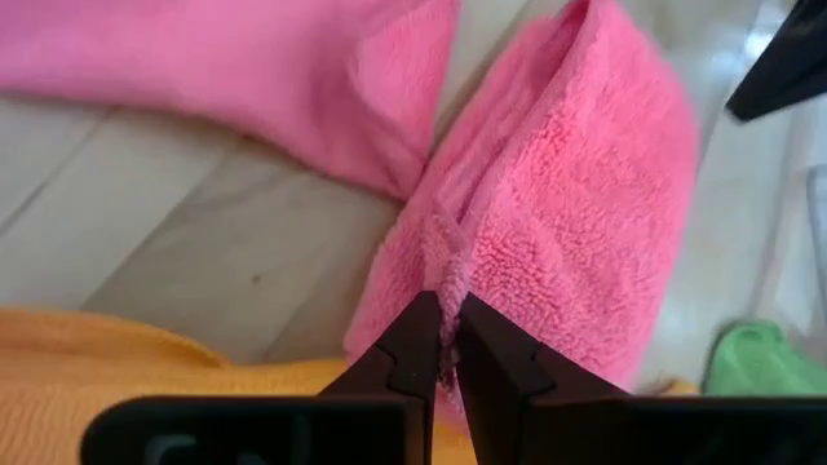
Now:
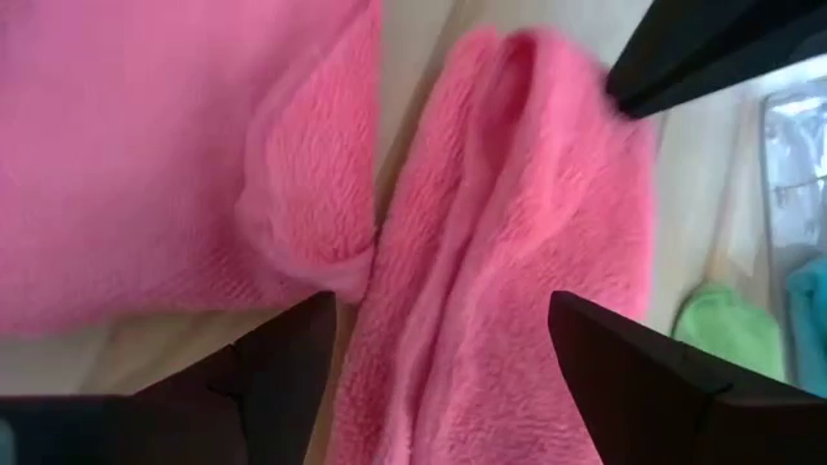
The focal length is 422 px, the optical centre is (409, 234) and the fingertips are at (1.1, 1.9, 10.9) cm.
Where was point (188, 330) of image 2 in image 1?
[277, 174]
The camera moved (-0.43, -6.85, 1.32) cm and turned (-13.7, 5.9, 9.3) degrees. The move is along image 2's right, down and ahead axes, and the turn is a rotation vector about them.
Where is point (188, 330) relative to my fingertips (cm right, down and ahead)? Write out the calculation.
Same point in image 1: (277, 174)
Lens distortion: small
Corrected for the turn = (277, 174) rotated by (13.7, -5.9, -9.3) degrees = (200, 90)
Parallax in y = 90 − 330 = -240 px
Pixels from centre = 90 − 234 = -144 px
Depth = (focal length × move down − pixels from centre × move ahead) ÷ parallax = (422 × (-6.85) − (-144) × 1.32) ÷ (-240) = (-2890.7 − (-190.08)) ÷ (-240) = -2700.62 ÷ (-240) = 11.3 cm
Right of the camera = (x − centre x) × depth ÷ focal length = (188 − 409) × 11.3 ÷ 422 = -5.9 cm
Down from the camera = (y − centre y) × depth ÷ focal length = (330 − 234) × 11.3 ÷ 422 = 2.6 cm
Offset = (right, down, depth) − fingertips = (-5.9, 2.6, 11.3) − (1.1, 1.9, 10.9) = (-7.0, 0.7, 0.4) cm
Between the fingers? no
